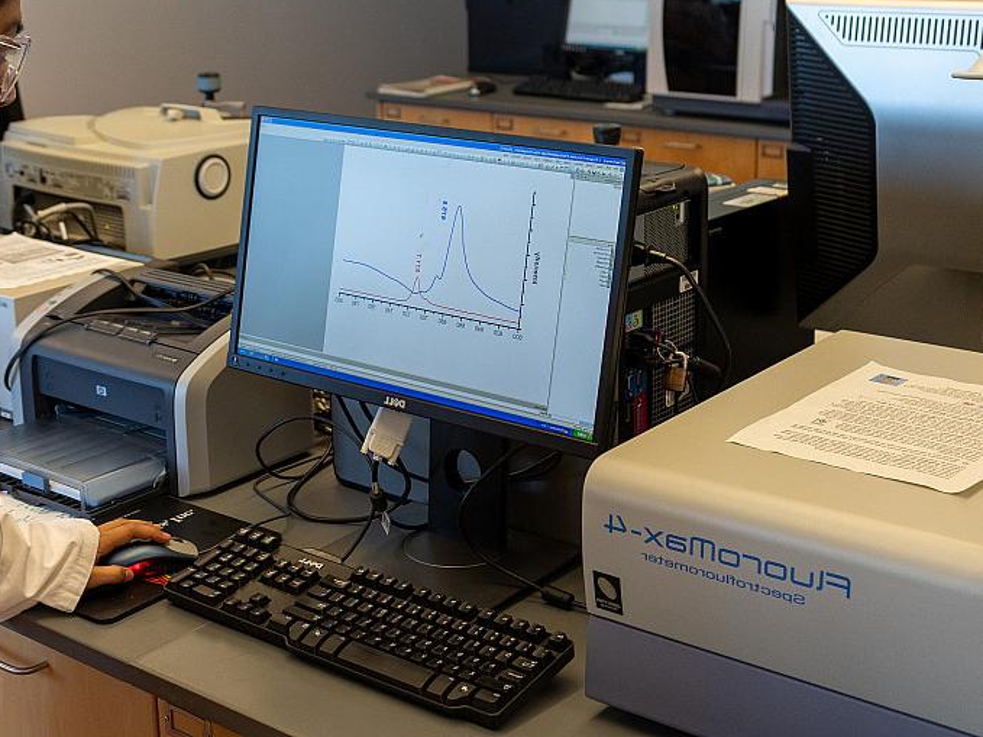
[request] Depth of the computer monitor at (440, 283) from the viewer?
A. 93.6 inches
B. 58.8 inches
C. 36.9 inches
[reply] A
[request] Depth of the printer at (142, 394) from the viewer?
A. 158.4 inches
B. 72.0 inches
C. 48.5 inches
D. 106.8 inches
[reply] D
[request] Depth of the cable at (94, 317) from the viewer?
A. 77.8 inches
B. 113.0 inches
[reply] B
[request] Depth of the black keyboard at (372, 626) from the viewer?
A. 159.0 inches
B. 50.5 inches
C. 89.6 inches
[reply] C
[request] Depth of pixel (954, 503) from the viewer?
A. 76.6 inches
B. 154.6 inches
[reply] A
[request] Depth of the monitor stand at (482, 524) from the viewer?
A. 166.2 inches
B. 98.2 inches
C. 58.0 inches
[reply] B
